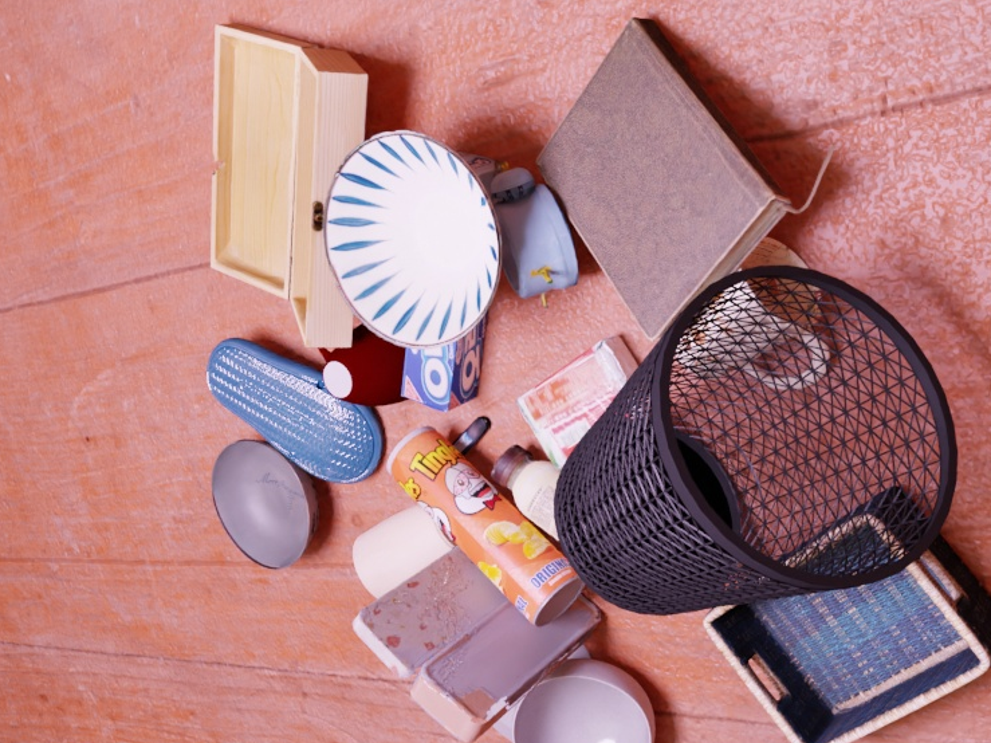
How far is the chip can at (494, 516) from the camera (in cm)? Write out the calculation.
Edge pixels: (400, 441), (566, 608)
Physical size parallel to the image plane ≈ 21.8 cm
Size in pixels = √((566 - 400)² + (608 - 441)²) = 235 px
Focal length ≈ 1230 px
Depth = focal length · physical size / size in pixels = 1230 · 21.8 / 235 = 114.1 cm
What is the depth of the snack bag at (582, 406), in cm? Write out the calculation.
Edge pixels: (534, 435), (637, 363)
Physical size parallel to the image plane ≈ 10.9 cm
Size in pixels = √((637 - 534)² + (435 - 363)²) = 126 px
Depth = focal length · physical size / size in pixels = 1230 · 10.9 / 126 = 106.4 cm
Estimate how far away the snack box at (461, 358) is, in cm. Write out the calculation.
Edge pixels: (478, 156), (435, 409)
Physical size parallel to the image plane ≈ 23.1 cm
Size in pixels = √((478 - 435)² + (409 - 156)²) = 257 px
Depth = focal length · physical size / size in pixels = 1230 · 23.1 / 257 = 110.6 cm
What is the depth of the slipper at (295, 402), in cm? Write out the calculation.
Edge pixels: (212, 349), (377, 467)
Physical size parallel to the image plane ≈ 21.0 cm
Size in pixels = √((377 - 212)² + (467 - 349)²) = 203 px
Depth = focal length · physical size / size in pixels = 1230 · 21.0 / 203 = 127.2 cm
